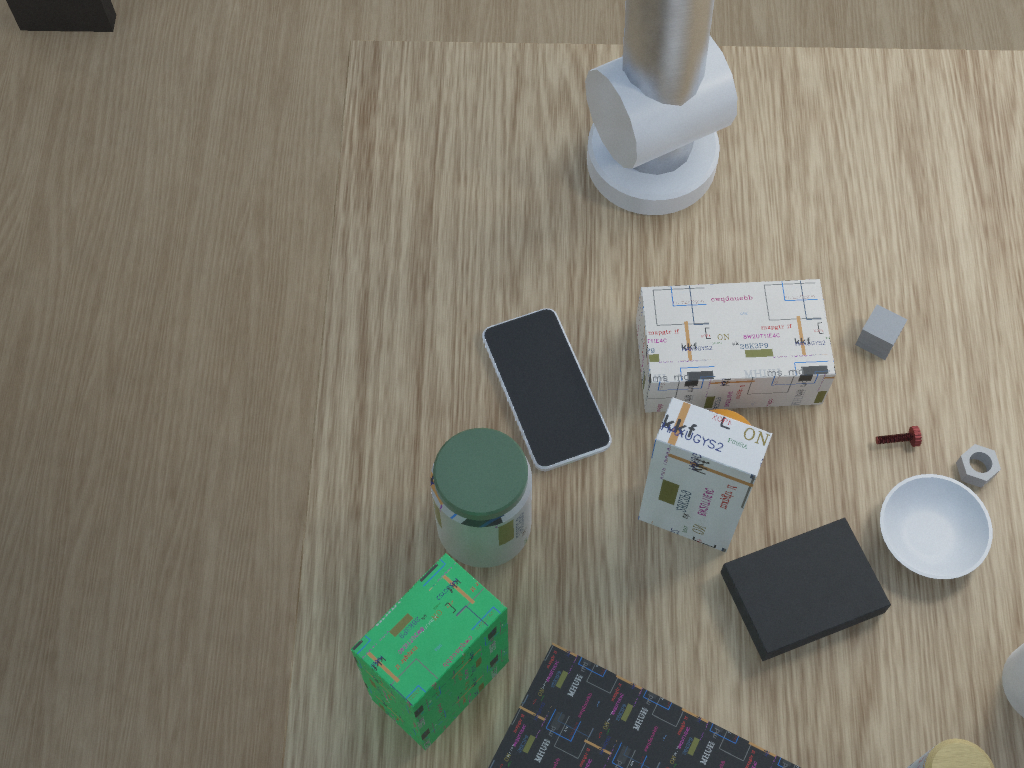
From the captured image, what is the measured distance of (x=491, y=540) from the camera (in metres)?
1.19

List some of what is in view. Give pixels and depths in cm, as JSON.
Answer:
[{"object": "jar", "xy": [482, 497], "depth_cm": 114.4}, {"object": "box", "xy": [701, 474], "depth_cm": 113.2}]

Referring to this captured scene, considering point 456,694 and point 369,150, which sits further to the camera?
point 369,150

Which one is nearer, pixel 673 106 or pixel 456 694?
pixel 456 694

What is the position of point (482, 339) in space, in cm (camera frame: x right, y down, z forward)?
(-2.9, -4.3, 135.5)

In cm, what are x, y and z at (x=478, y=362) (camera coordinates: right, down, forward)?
(-3.2, -2.1, 134.4)

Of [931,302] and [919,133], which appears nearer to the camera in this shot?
[931,302]

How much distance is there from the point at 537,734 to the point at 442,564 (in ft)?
0.62

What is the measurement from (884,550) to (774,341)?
21.2 centimetres

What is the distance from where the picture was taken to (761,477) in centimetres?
129.0

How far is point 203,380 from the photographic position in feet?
6.95

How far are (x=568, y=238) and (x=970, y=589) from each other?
19.97 inches

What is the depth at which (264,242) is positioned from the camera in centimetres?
222.5

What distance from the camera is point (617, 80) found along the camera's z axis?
1295mm

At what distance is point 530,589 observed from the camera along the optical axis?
4.083 feet

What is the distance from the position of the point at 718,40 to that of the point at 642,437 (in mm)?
1284

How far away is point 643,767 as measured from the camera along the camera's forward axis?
3.795ft

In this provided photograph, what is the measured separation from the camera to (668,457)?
1.13 meters
